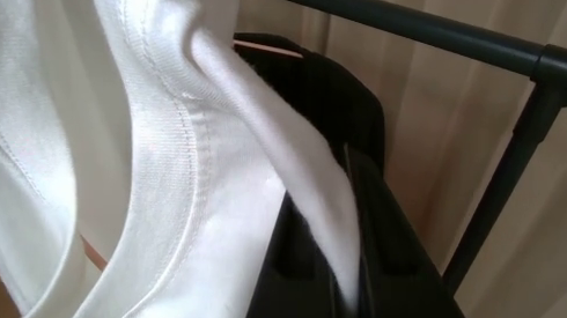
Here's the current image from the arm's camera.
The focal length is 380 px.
Question: Could you estimate how far the spot at <407, 112> is from the camera (centimeters)?
Answer: 73.2 cm.

Question: I want to know how far the spot at <395, 116> is from the camera. Measure in centimeters.
Answer: 75.3 cm.

Question: What distance separates the spot at <465, 112> from the camera (centimeters)?
Answer: 65.5 cm.

Question: Between the spot at <543, 183> and the spot at <493, 102>, how far is it (centimeters)?
Answer: 16.8 cm.

Question: How much extra depth does the spot at <543, 183> have over the spot at <529, 134> (centimeters)?
Answer: 35.2 cm.

Question: I'm checking: the spot at <542, 226> further than 40 cm from the camera? Reply YES or NO.
Answer: YES.

Question: is the spot at <493, 102> further away than 80 cm from cam
Reply YES or NO.
Answer: NO.

Question: If you stretched a string from the spot at <407, 112> straight to the spot at <465, 112>, how long would it be (centimeters)?
Answer: 11.1 cm.

